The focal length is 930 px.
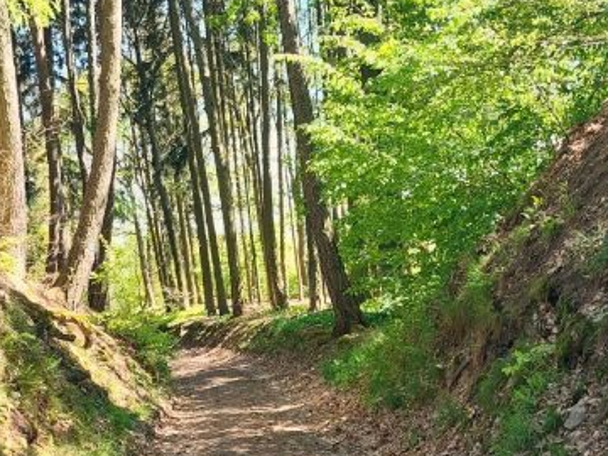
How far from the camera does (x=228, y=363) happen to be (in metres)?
24.3

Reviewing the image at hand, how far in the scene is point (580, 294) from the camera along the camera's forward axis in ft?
30.9

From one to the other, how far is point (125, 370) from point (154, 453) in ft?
11.5

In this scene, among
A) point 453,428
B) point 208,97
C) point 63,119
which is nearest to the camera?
point 453,428

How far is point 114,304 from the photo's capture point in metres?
40.6

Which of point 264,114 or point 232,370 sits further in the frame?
point 264,114

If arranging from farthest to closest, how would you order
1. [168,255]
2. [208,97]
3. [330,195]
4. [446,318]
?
[168,255], [208,97], [330,195], [446,318]

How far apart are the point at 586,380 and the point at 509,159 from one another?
6146 millimetres

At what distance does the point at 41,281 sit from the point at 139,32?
17597 millimetres

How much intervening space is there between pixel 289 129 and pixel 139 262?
669 inches

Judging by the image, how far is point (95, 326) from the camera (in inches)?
638

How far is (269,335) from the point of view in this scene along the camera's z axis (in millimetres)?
24327

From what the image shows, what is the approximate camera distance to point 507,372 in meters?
9.34

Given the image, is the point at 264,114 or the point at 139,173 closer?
the point at 264,114

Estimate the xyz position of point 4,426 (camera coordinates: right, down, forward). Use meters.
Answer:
(-3.07, 2.04, 9.41)

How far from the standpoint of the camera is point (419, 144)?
13.9 meters

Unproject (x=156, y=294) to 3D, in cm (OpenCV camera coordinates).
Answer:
(-829, 379, 5212)

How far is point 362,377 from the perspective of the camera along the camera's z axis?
1462cm

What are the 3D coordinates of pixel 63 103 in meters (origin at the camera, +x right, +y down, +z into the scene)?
(-7.36, -3.74, 28.95)

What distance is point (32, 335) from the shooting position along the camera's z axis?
1211 cm

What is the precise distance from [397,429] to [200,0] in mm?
21765

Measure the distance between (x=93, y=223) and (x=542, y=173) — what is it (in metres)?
7.14
